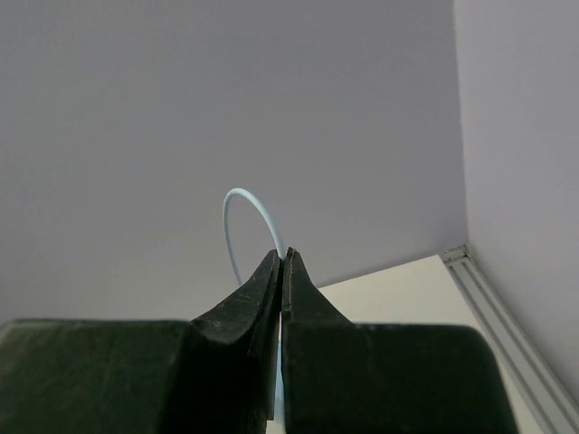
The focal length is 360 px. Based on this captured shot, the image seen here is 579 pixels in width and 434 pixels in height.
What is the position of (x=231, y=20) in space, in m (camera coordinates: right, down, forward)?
(-0.098, -0.291, 0.527)

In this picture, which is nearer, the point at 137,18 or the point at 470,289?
the point at 137,18

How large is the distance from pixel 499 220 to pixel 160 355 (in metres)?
0.709

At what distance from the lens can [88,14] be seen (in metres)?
0.503

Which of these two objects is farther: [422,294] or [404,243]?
[404,243]

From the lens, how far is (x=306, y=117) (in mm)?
628

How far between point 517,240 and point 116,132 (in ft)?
2.313

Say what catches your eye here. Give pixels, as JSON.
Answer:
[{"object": "light blue cable", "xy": [257, 202]}]

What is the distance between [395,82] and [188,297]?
654 millimetres

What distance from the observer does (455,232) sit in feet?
2.691

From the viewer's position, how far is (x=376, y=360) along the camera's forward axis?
32 millimetres

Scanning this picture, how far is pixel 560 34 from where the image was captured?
0.361 metres

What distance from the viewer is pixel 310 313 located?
8.2 centimetres

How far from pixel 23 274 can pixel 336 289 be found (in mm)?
704

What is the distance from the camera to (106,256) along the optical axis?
0.766 m

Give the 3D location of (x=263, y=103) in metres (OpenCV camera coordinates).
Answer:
(-0.056, -0.190, 0.605)

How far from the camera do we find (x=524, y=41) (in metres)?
0.417

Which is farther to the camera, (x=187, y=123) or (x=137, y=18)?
(x=187, y=123)
